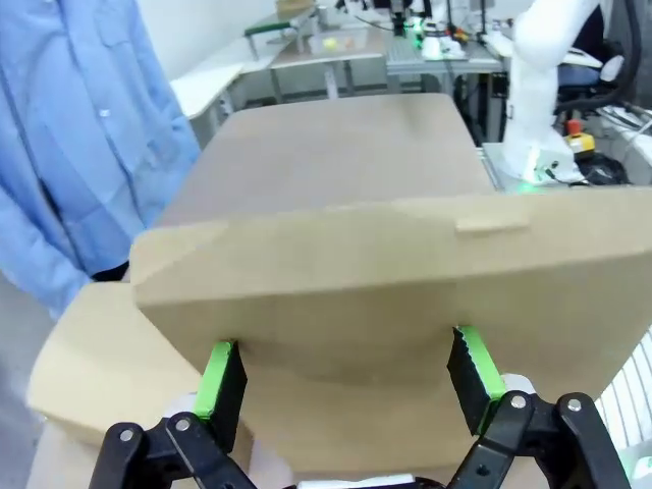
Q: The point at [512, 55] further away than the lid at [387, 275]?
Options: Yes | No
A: Yes
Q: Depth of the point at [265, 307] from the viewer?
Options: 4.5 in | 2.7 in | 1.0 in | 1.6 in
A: 4.5 in
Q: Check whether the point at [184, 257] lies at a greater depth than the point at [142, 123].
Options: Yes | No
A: No
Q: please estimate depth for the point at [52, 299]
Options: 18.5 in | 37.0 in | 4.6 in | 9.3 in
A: 18.5 in
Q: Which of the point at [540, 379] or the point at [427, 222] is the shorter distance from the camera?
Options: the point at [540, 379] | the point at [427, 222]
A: the point at [427, 222]
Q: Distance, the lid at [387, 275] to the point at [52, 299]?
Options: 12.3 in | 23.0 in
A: 23.0 in
